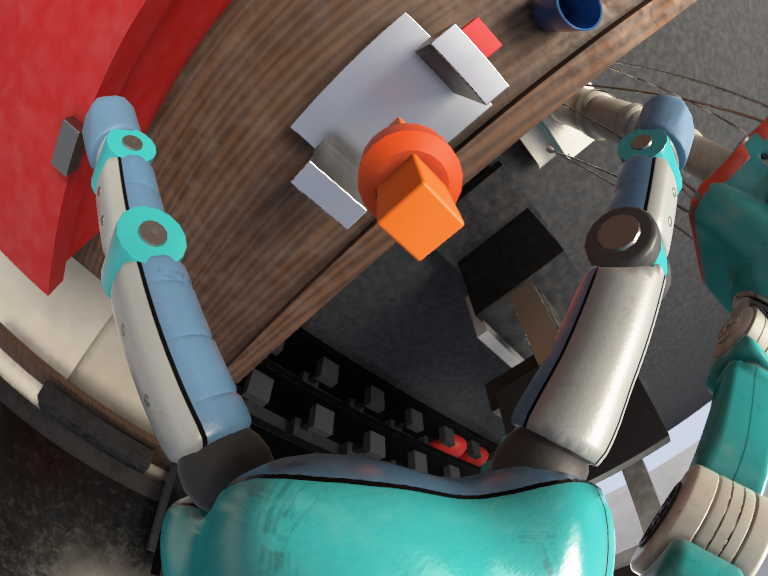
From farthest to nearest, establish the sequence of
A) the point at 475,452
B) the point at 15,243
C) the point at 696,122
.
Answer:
the point at 475,452 → the point at 696,122 → the point at 15,243

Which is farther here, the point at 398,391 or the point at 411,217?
the point at 398,391

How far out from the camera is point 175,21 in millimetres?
339

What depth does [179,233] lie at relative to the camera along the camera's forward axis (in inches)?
2.26

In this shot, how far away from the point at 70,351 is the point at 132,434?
0.575m

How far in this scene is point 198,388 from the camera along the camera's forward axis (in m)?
0.043

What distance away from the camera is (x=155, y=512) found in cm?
107.6

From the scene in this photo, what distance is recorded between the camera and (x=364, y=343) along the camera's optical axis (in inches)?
85.00

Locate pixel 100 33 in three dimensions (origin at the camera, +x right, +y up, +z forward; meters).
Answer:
(-0.352, 0.316, 0.235)

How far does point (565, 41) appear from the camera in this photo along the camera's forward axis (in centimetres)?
47.0

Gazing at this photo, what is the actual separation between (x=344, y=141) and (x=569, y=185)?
4.704ft

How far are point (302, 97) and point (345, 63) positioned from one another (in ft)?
0.330

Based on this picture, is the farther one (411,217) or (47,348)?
(47,348)

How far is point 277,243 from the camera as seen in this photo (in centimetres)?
73.2

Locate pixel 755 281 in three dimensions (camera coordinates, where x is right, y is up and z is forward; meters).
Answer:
(0.488, 0.009, 0.260)

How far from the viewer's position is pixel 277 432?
1.357 m

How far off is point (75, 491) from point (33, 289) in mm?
1072

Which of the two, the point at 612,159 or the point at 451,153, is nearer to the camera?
the point at 451,153

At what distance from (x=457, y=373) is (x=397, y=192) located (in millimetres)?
2342

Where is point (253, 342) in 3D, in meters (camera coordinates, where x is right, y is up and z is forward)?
(-0.352, -0.147, 0.874)

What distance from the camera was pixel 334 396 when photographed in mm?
2241

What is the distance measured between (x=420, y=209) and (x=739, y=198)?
0.536 m

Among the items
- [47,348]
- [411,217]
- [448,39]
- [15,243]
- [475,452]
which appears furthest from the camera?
[475,452]
